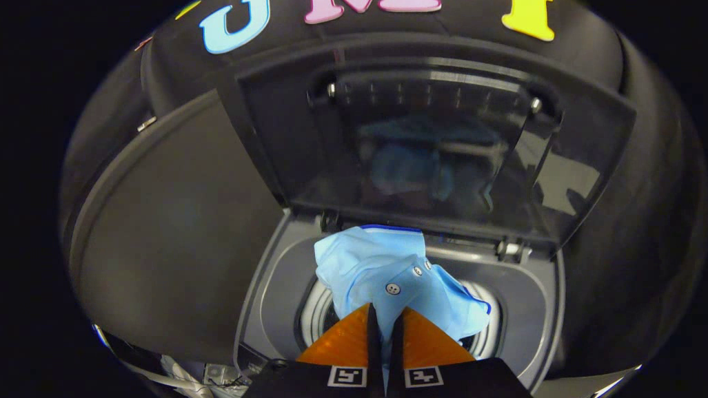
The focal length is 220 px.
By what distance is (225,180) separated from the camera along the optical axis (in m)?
0.27

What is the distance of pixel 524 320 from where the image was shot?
16.5 centimetres

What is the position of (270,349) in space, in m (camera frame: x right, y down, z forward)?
(-0.115, 0.206, 0.196)

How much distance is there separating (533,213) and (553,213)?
2.8cm

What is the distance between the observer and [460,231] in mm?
239

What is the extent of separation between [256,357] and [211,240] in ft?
0.62

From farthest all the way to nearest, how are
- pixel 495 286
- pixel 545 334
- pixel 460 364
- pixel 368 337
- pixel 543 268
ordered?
pixel 495 286 > pixel 543 268 > pixel 545 334 > pixel 368 337 > pixel 460 364

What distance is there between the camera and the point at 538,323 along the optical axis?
0.14 metres

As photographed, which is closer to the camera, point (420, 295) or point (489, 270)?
point (420, 295)

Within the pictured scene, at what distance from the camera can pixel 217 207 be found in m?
0.26

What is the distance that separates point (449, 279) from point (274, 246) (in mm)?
221

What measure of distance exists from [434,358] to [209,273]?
11.95 inches

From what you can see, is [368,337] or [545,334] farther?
[545,334]

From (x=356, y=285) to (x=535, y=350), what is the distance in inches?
8.79

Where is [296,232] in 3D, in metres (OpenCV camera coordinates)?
(-0.080, 0.051, 0.295)

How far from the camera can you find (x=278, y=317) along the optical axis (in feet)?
0.78

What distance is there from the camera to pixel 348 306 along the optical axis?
144 mm

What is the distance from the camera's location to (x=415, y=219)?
0.26 m

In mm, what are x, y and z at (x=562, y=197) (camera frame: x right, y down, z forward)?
(215, -7, 154)

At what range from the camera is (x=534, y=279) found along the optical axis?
6.82 inches

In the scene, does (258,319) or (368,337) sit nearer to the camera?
(368,337)

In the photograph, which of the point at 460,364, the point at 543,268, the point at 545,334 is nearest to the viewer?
the point at 460,364

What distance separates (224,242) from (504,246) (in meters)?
0.37
